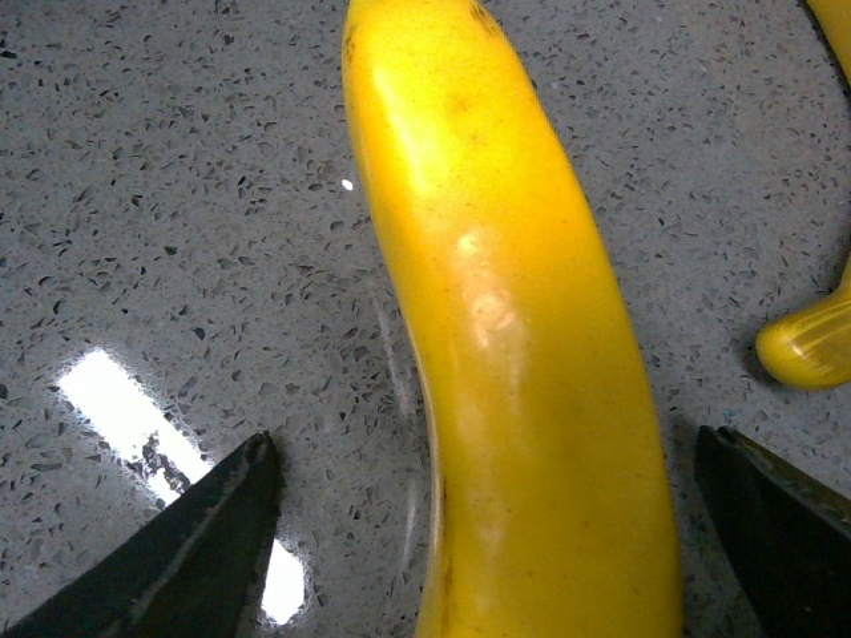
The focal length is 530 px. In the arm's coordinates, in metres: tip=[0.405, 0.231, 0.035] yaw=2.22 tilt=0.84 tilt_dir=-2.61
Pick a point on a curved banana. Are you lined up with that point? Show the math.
Curved banana: pixel (805, 346)
Spot straight below the gripper: (467, 444)
Offset right in the picture ≈ 0.070 m
Offset up in the picture ≈ 0.021 m
Picture right, in the arm's axes = (cos(yaw), sin(yaw)) = (cos(2.22), sin(2.22)) = (-0.605, 0.797)
Picture up, in the arm's axes = (-sin(yaw), cos(yaw)) = (-0.797, -0.605)
Move = offset right * picture right + offset up * picture up = 0.070 * (-0.605, 0.797) + 0.021 * (-0.797, -0.605) = (-0.059, 0.043) m
Goal = tip + move = (0.405, 0.231) + (-0.059, 0.043) = (0.346, 0.274) m
Distance to move = sqrt((-0.059)^2 + 0.043^2) = 0.073 m
Lined up (within 0.02 m)? 0.073 >= 0.02, so no
